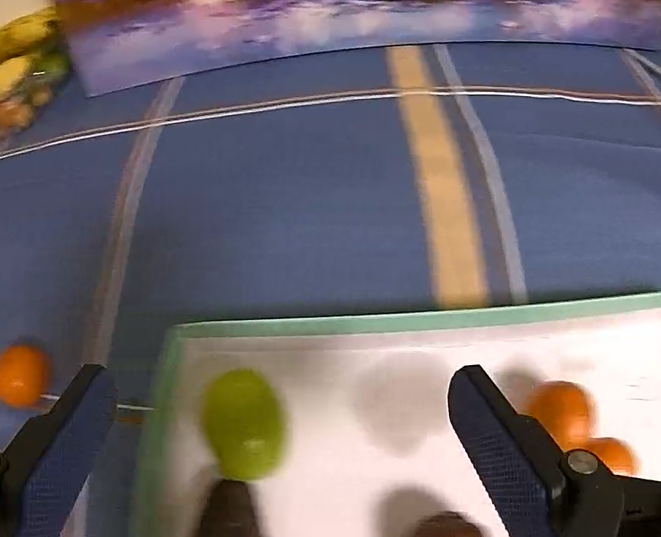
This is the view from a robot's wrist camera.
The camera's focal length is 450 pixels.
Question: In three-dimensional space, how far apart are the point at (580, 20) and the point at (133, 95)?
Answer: 0.419 metres

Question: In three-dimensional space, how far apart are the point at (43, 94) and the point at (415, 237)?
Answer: 0.402 metres

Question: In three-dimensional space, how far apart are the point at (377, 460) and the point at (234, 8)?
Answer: 0.344 metres

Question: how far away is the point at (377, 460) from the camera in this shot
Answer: 0.192 metres

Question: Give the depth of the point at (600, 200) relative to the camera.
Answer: 0.245 metres

